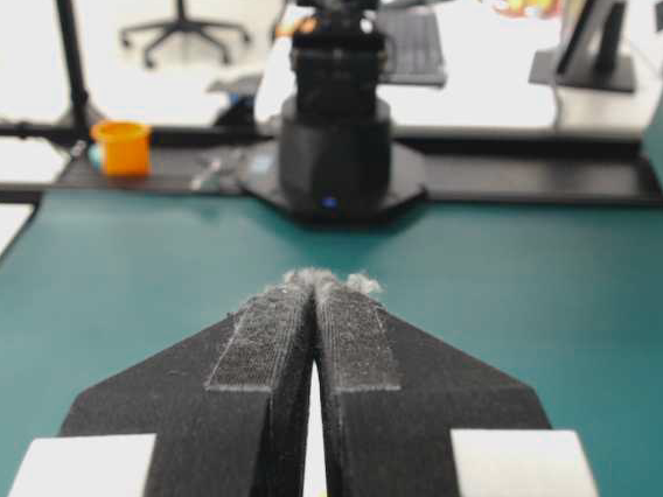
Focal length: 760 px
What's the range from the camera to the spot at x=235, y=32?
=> 354.3 centimeters
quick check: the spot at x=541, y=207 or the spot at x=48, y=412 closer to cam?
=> the spot at x=48, y=412
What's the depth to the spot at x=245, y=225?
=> 77.6 centimeters
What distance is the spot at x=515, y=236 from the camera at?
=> 78.2 centimeters
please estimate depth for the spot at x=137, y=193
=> 83.0 centimeters
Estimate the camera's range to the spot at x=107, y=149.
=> 84.3 centimeters
